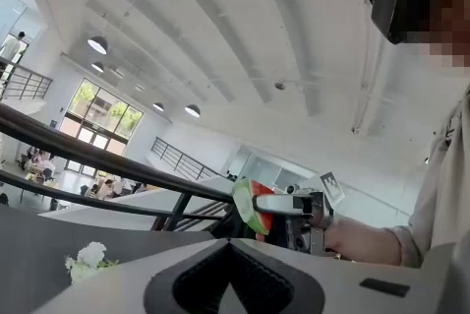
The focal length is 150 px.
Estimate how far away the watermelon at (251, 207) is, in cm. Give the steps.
Physical size ≈ 6.8 cm
Endpoints: (250, 227), (253, 180)
Apparent size = √((253 − 250)² + (227 − 180)²) = 47 px
Depth = focal length × physical size ÷ apparent size = 150 × 6.8 ÷ 47 = 21.7 cm
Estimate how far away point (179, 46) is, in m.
3.12
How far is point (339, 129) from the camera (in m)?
3.10
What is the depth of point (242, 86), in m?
4.06
